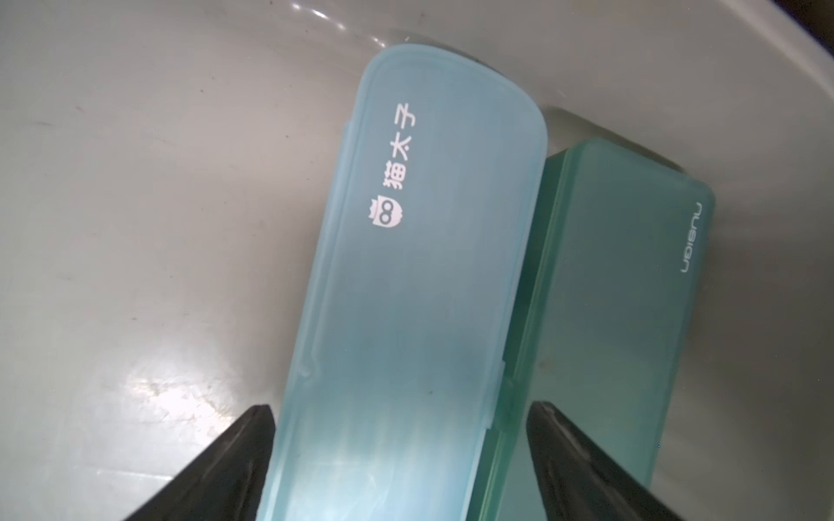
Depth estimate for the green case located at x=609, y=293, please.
108 mm.
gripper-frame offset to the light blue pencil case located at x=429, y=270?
Right: 6 mm, up: 41 mm, forward: 23 mm.
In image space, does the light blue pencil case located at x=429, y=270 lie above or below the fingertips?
Above.
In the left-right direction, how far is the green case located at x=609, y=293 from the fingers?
Right: 73 mm.
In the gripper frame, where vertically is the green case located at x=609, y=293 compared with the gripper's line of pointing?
Up: 29 mm.
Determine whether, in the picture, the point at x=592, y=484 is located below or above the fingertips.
Below.
